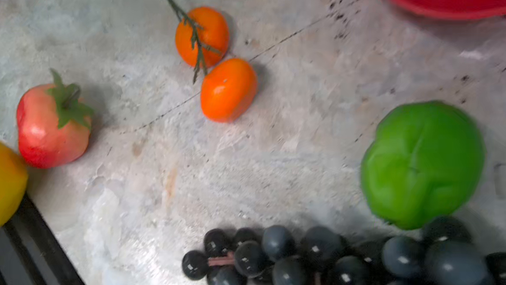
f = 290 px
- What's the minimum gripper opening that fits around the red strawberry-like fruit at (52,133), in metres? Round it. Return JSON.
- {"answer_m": 0.06}
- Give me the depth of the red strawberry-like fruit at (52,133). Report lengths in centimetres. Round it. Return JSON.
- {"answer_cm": 22}
